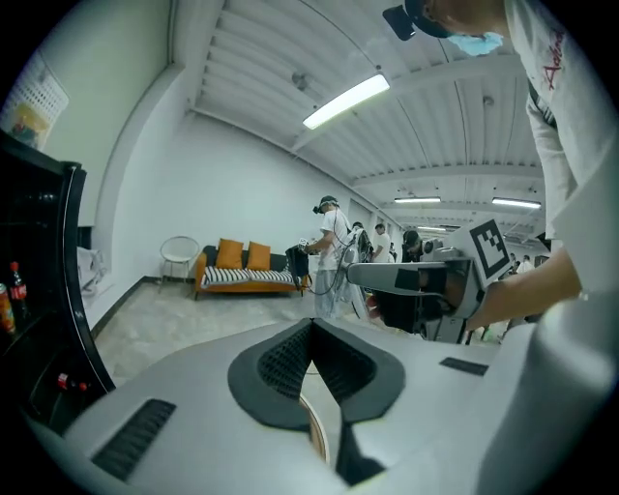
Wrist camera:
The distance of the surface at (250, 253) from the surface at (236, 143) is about 2.00 m.
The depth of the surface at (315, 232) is 3.39 m.
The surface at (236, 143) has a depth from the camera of 2.14 m.
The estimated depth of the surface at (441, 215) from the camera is 3.99 m.
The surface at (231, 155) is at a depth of 2.13 m.
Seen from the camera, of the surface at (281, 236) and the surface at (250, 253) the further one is the surface at (281, 236).
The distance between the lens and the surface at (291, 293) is 2.61 m.
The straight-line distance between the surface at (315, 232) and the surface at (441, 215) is 4.50 m.
